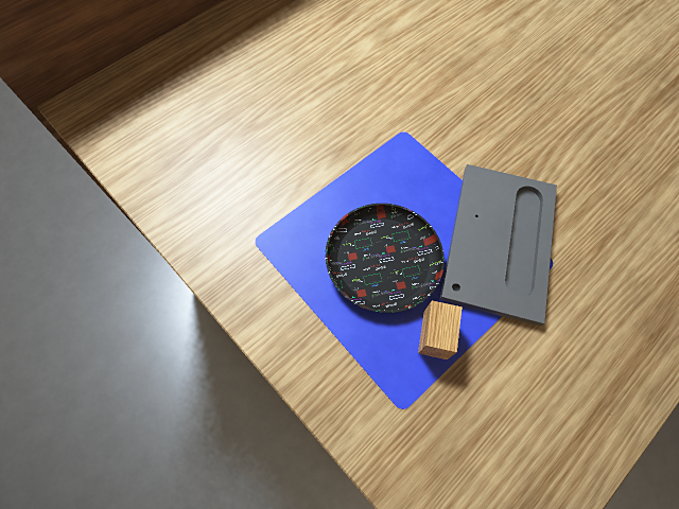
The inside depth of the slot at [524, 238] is 1.0 cm.
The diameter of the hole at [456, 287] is 1.1 cm.
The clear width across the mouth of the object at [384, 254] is 15.4 cm.
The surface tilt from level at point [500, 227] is 0 deg.
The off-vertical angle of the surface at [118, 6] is 0 deg.
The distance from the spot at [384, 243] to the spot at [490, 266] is 14.6 cm.
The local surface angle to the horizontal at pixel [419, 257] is 0 deg.
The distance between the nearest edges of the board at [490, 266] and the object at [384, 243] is 0.7 cm.
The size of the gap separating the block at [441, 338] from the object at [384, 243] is 0.9 cm.
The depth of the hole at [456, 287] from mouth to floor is 0.9 cm.
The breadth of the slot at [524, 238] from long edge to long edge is 3.9 cm.
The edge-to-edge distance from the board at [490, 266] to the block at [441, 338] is 2.0 cm.
